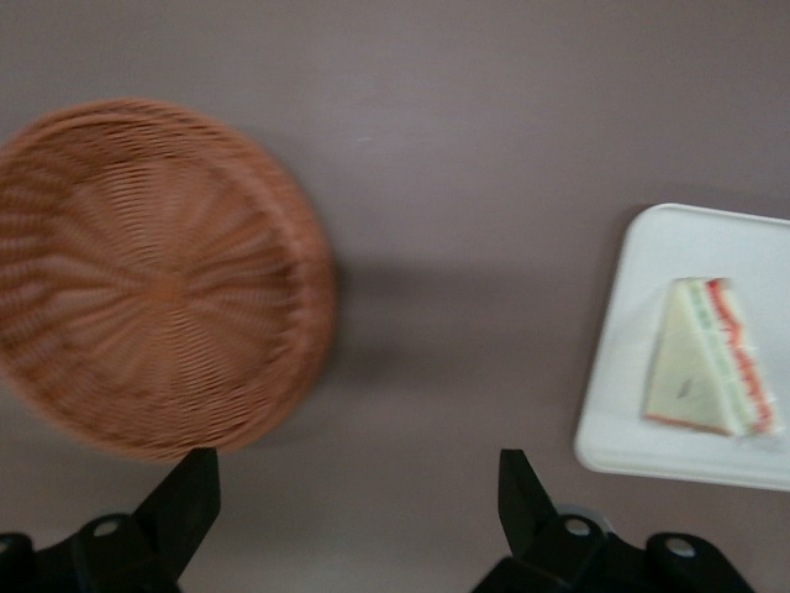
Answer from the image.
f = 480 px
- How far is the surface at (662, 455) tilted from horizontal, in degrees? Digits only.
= 0
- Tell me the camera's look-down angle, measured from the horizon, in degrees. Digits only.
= 77
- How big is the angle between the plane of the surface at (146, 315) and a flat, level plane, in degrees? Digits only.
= 2
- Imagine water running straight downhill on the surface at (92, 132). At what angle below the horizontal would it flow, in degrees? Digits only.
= 58
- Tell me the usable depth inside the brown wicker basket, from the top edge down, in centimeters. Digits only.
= 4
